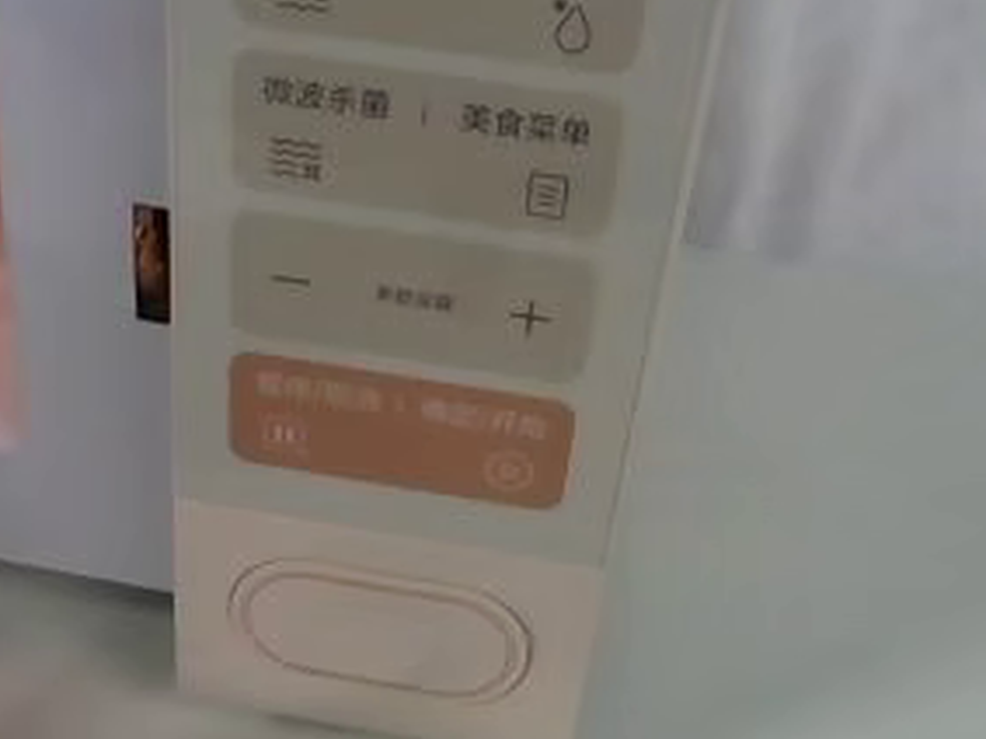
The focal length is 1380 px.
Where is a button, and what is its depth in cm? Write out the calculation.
Location: (325, 618)
Endpoints: (230, 601), (528, 657)
Size in the image = √((528 − 230)² + (657 − 601)²) = 303 px
Real size ≈ 5.8 cm
Distance = focal length × real size / size in the image = 1380 × 5.8 / 303 = 26.4 cm
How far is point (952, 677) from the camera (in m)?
0.33
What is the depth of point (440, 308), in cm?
22.2
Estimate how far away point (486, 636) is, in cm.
25.9
